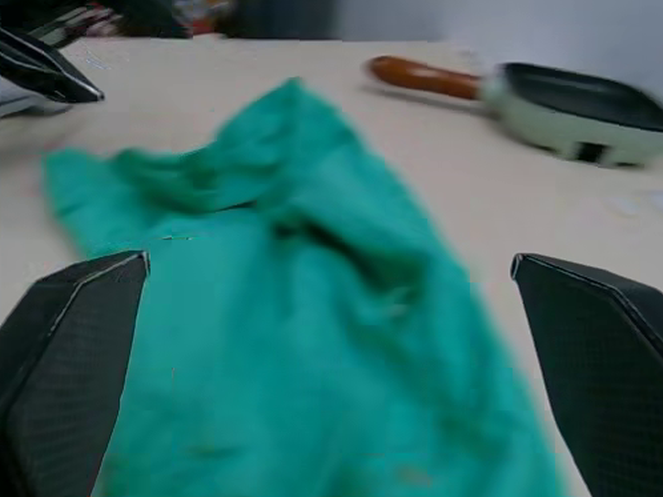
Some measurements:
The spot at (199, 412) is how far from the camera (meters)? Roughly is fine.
I'd estimate 0.20 meters.
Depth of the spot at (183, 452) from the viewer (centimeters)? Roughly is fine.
18 centimeters.
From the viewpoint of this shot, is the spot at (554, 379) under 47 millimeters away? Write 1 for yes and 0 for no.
0
